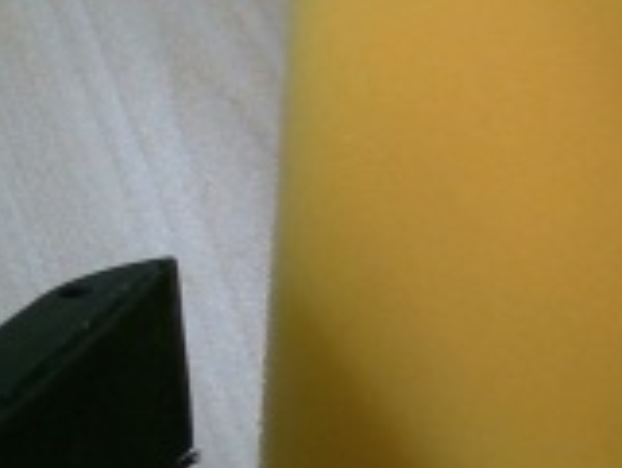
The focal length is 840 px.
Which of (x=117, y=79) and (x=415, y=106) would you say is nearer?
(x=415, y=106)

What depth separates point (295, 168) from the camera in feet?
0.363

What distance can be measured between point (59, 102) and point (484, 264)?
91mm

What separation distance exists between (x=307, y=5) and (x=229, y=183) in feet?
0.140

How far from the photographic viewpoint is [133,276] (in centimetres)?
8.8

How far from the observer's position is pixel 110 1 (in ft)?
0.526

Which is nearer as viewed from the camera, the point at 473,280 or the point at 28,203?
the point at 473,280

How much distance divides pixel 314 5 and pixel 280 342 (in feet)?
0.145

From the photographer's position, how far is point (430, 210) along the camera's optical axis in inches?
4.10

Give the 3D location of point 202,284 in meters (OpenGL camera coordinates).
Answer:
(-0.017, -0.008, -0.147)

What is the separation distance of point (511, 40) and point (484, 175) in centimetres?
1.8

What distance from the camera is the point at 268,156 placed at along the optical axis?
14.7cm

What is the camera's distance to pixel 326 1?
0.113 meters

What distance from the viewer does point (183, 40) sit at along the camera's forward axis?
0.508 feet

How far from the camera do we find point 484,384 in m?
0.099

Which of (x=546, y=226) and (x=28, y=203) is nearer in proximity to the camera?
(x=546, y=226)

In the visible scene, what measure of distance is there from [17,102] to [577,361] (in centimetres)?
11.2

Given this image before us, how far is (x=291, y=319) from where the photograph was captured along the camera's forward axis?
0.353 feet

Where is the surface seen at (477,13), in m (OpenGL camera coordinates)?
(0.021, 0.029, -0.106)

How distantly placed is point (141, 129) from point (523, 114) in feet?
0.249

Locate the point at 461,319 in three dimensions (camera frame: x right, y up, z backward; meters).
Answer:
(0.018, -0.010, -0.101)
